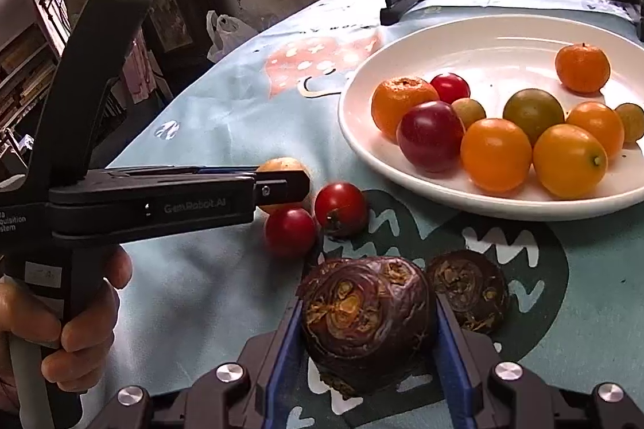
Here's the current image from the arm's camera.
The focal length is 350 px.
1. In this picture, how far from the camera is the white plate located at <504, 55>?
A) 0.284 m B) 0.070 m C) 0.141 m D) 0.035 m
A) 0.284 m
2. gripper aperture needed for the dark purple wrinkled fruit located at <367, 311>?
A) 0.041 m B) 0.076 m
A) 0.041 m
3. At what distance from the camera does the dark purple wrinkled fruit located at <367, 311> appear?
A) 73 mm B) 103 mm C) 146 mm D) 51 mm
B) 103 mm
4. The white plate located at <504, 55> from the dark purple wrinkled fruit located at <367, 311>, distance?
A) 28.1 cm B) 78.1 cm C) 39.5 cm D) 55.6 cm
A) 28.1 cm
